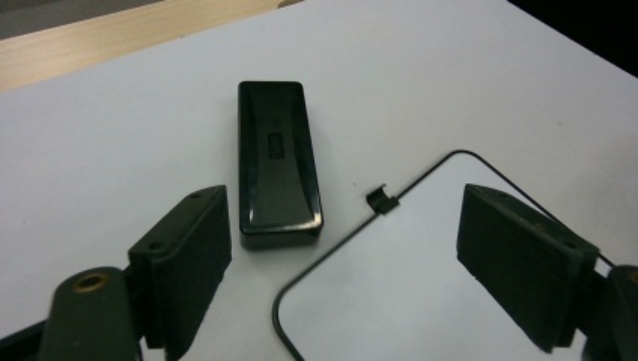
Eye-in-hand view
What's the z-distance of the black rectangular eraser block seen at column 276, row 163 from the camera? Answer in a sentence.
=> Relative to the camera, the black rectangular eraser block seen at column 276, row 163 sits at a depth of 8.4 inches.
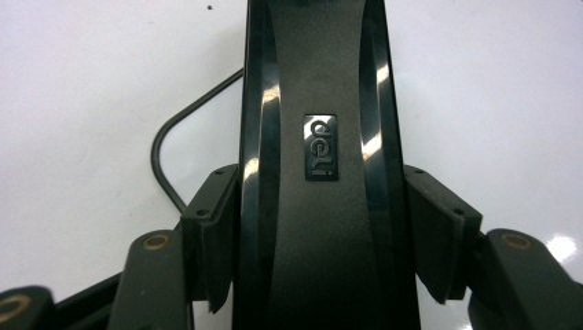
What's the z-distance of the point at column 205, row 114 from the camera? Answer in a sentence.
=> Relative to the camera, the point at column 205, row 114 sits at a depth of 5.1 inches.
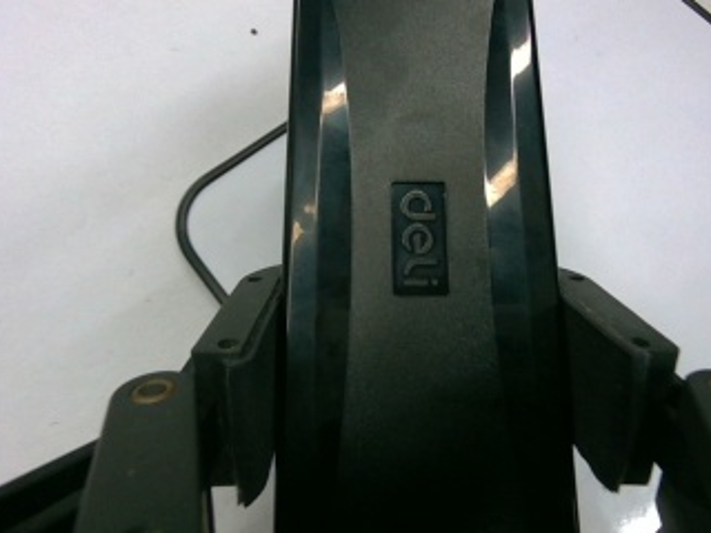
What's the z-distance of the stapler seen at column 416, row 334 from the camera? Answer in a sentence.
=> Relative to the camera, the stapler seen at column 416, row 334 sits at a depth of 3.0 inches.
